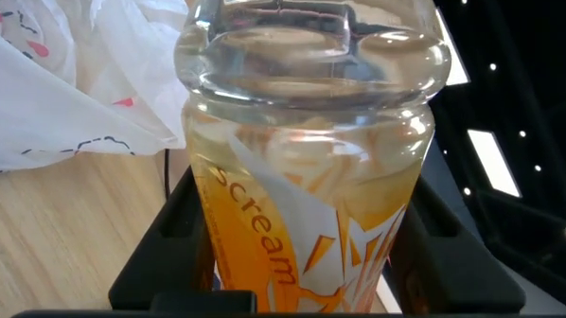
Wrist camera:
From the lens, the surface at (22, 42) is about 21 centimetres away.
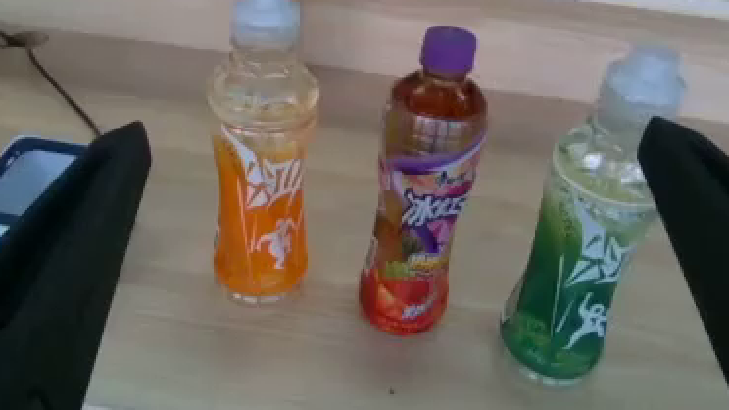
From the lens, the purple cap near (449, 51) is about 27 centimetres away.
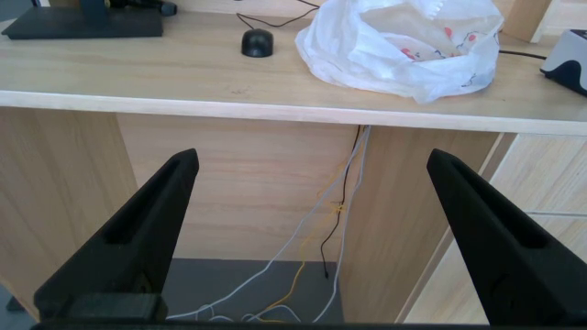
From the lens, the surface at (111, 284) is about 7 centimetres away.
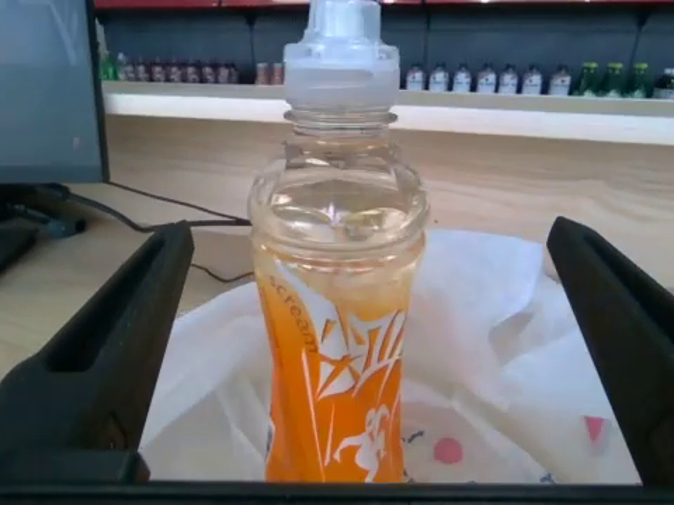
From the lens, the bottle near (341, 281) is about 13 centimetres away.
